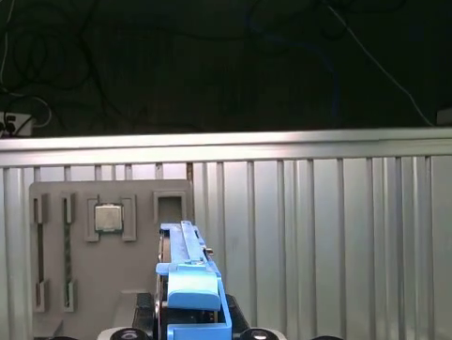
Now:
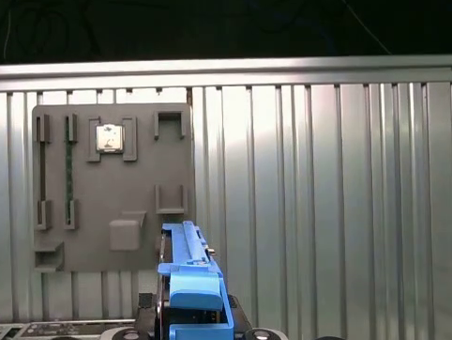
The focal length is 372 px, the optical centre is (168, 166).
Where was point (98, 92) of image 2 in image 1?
[97, 167]
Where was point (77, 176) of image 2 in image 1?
[76, 254]
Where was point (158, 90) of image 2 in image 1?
[158, 166]
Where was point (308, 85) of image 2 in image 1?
[310, 159]
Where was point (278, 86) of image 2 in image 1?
[281, 161]
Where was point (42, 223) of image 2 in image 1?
[41, 304]
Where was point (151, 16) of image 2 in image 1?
[149, 39]
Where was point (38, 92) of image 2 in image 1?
[35, 167]
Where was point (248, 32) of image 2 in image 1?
[247, 56]
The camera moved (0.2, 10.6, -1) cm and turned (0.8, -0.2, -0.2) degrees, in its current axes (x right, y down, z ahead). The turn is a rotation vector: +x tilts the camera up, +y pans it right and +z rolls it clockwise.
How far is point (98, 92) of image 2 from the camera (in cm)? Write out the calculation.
In image 1: (97, 167)
Lens distortion: small
Without the rotation = (97, 167) rotated by (-0.8, 0.2, 0.2) degrees = (98, 172)
Shift in y = 172 - 92 = 80 px
Pixels from centre = 172 - 166 = 6 px
Depth = (focal length * move down - pixels from centre * move ahead) / shift = (372 * 10.6 - 6 * (-1)) / 80 = (3943.2 - (-6)) / 80 = 3949.2 / 80 = 49.4 cm
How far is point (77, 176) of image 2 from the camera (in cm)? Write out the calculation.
In image 1: (76, 254)
Lens distortion: small
Without the rotation = (76, 254) rotated by (-0.8, 0.2, 0.2) degrees = (77, 259)
Shift in y = 259 - 176 = 83 px
Pixels from centre = 259 - 166 = 93 px
Depth = (focal length * move down - pixels from centre * move ahead) / shift = (372 * 10.6 - 93 * (-1)) / 83 = (3943.2 - (-93)) / 83 = 4036.2 / 83 = 48.6 cm
